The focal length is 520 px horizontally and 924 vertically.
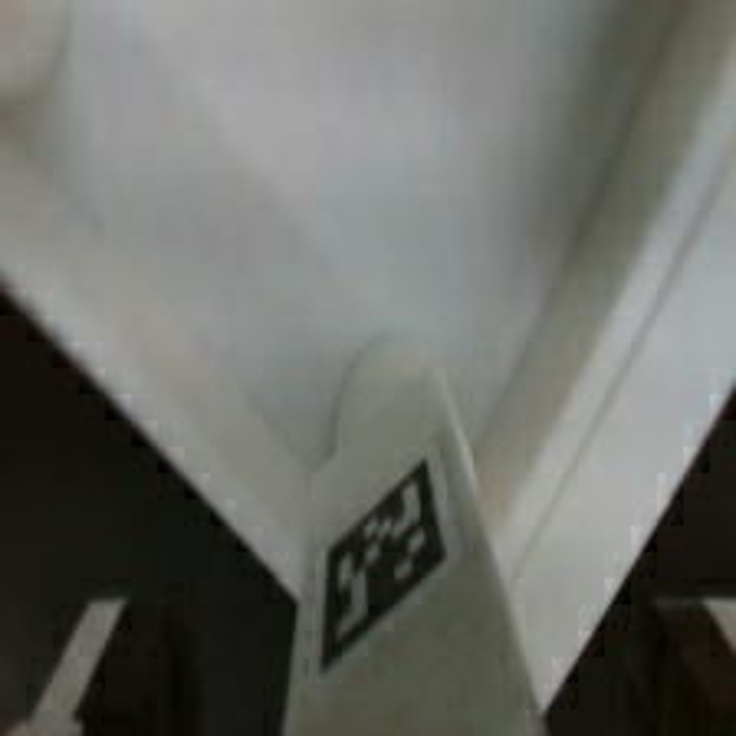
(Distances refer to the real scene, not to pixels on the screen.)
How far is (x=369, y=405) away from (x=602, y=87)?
72 mm

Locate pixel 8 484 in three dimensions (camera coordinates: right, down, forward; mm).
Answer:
(-101, 19, 143)

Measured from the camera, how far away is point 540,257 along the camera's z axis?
13.5cm

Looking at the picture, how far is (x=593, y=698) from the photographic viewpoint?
16.0cm

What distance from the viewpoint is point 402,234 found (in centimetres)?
13.3

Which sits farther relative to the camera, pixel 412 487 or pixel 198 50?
pixel 198 50

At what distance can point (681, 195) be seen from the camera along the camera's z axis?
0.11m

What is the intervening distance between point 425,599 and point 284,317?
0.243ft

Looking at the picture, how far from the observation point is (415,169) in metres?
0.13

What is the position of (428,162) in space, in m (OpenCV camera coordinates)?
(0.014, -0.028, 0.130)

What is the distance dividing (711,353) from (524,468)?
4.2 cm

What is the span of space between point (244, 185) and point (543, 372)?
0.258 ft

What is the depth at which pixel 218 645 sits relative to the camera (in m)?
0.15

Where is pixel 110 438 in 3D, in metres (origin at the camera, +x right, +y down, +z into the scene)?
(-0.072, 0.012, 0.142)

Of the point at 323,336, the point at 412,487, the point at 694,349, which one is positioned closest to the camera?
the point at 412,487

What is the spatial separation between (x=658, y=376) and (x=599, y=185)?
33 mm

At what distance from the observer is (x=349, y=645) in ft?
0.25

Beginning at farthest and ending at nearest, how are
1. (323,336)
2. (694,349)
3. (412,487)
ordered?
(323,336) > (694,349) > (412,487)

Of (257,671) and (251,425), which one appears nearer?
(251,425)

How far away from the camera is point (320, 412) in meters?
0.14

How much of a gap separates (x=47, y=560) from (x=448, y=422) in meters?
0.12

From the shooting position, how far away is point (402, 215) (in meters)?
0.13
